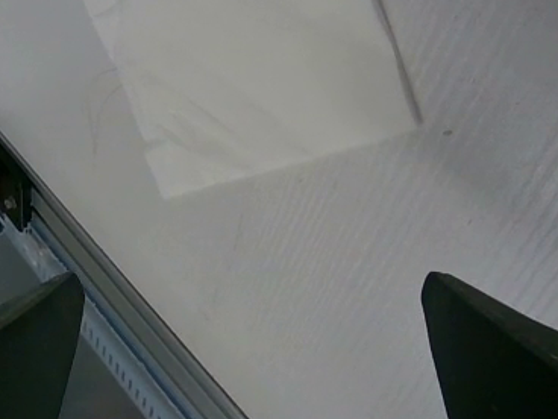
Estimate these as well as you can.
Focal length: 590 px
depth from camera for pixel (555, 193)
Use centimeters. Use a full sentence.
Relative to the camera, pixel (555, 193) sits at a depth of 20.8 centimeters.
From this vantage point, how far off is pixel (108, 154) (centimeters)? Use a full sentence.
In this image, the depth of pixel (108, 154) is roughly 42.3 centimeters.
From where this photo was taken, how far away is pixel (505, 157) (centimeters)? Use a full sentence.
Measured from the camera, pixel (505, 157) is 21.6 centimeters away.
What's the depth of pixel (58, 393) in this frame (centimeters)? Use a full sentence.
Pixel (58, 393) appears at a camera distance of 12.9 centimeters.
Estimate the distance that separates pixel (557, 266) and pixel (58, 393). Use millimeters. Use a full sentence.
The distance of pixel (557, 266) from pixel (58, 393) is about 174 millimeters.
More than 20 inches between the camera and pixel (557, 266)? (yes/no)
No.
